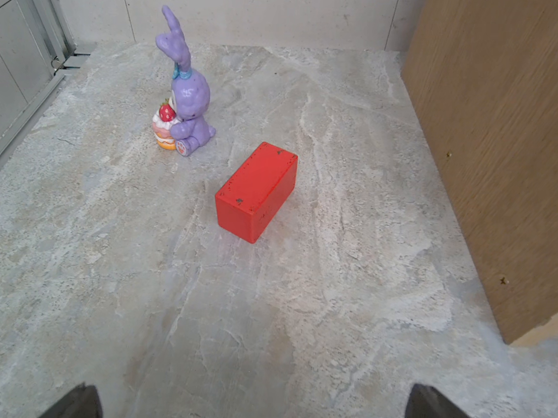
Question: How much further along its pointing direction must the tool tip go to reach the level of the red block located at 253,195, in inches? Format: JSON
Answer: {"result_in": 4.6}

